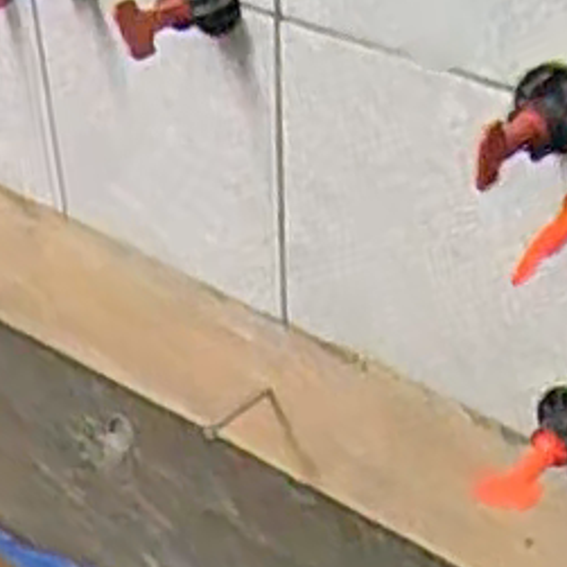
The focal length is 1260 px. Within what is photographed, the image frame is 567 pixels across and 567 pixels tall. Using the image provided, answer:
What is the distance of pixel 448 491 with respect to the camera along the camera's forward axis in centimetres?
58.1

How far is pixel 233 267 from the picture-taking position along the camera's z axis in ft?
1.995

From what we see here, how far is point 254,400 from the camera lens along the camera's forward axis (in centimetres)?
63.9

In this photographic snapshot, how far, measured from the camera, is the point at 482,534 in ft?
1.905

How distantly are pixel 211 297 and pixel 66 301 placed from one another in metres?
0.120

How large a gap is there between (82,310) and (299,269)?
17.2 cm

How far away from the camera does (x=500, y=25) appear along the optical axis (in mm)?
463

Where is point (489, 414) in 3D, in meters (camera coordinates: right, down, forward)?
(0.090, 0.057, 0.546)

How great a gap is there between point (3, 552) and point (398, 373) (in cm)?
45.0

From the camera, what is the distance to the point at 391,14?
0.491 m

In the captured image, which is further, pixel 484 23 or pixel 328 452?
pixel 328 452

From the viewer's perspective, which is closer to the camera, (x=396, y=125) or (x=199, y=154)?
(x=396, y=125)

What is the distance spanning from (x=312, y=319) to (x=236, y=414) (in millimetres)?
87

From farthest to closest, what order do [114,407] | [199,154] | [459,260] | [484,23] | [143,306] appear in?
[114,407] > [143,306] > [199,154] > [459,260] > [484,23]

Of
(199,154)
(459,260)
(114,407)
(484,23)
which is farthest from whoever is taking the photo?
(114,407)

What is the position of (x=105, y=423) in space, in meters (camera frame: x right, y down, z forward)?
(-0.114, 0.090, 0.801)

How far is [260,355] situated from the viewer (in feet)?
2.043

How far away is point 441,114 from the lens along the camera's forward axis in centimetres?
49.4

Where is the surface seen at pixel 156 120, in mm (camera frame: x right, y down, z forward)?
(-59, -76, 597)

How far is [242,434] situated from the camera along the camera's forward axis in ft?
2.163

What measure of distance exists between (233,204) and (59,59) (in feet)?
0.376

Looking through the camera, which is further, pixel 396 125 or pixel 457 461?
pixel 457 461

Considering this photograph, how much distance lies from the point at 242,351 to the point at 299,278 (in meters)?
0.064
